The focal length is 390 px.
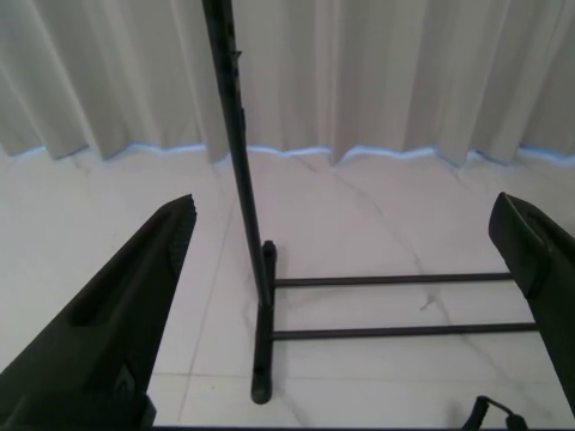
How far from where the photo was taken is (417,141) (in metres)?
1.311

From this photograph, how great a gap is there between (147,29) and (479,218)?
3.626ft

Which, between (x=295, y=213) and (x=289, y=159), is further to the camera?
(x=289, y=159)

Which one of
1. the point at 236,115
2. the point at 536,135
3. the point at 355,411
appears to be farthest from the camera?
the point at 536,135

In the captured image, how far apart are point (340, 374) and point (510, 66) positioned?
982 millimetres

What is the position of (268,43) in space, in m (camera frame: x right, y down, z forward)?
(-0.051, -0.501, 1.130)

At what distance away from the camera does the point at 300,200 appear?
1204 millimetres

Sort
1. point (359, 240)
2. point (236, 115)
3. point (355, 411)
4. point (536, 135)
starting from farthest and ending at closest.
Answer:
point (536, 135) → point (359, 240) → point (355, 411) → point (236, 115)

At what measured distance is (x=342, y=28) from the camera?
1040 mm

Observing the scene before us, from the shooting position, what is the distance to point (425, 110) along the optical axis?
1.233 metres

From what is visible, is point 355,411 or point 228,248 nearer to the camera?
point 355,411

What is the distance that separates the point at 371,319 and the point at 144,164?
0.932 m

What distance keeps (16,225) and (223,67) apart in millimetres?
1025

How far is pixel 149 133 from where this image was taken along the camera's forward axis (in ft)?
4.529

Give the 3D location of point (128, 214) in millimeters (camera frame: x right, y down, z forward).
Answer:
(-469, -2, 1180)

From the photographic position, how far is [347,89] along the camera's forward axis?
46.01 inches

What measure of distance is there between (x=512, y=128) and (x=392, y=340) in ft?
2.694

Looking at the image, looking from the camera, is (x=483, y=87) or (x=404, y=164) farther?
(x=404, y=164)

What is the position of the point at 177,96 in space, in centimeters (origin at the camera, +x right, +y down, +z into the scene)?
(-34.8, -38.3, 126.3)

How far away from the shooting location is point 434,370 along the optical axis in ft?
2.601

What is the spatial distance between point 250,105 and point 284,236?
46.0cm

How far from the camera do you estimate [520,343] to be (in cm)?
82.4

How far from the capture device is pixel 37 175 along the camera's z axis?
52.53 inches
